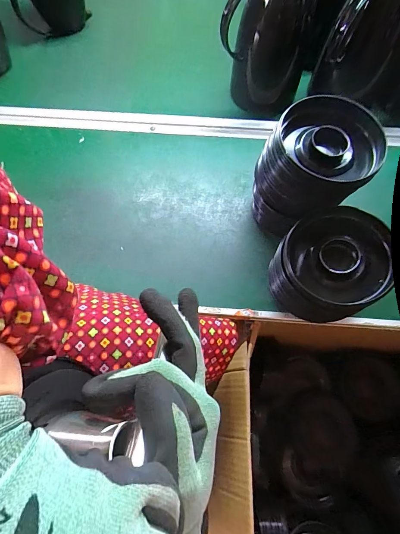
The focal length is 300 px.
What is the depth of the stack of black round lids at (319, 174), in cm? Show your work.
Opposite edges: (254, 220), (381, 125)
True size: about 21.4 cm
Size in pixels = sqrt((381 - 254)^2 + (220 - 125)^2) = 159 px
Distance from the camera = focal length * true size / size in pixels = 300 * 21.4 / 159 = 40.4 cm
